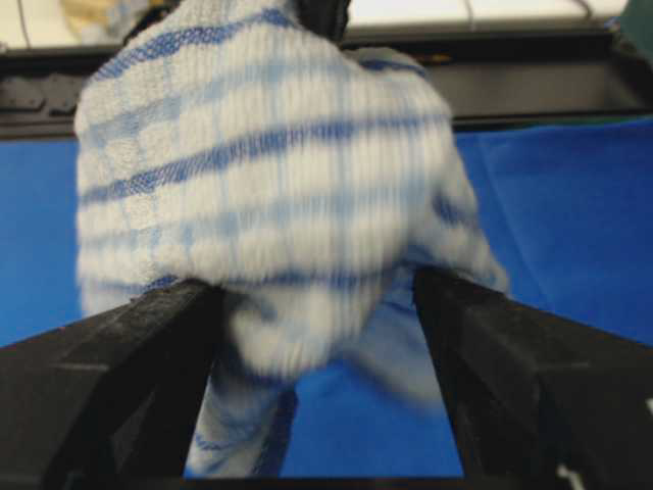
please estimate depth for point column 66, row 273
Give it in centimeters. around 50.2 centimeters
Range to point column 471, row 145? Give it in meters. around 0.646 meters
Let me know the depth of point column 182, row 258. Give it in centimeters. around 12.5 centimeters
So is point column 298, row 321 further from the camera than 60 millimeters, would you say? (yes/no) yes
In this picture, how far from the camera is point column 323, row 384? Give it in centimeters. around 42.7 centimeters
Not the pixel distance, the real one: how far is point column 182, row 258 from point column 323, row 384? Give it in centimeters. around 31.5 centimeters
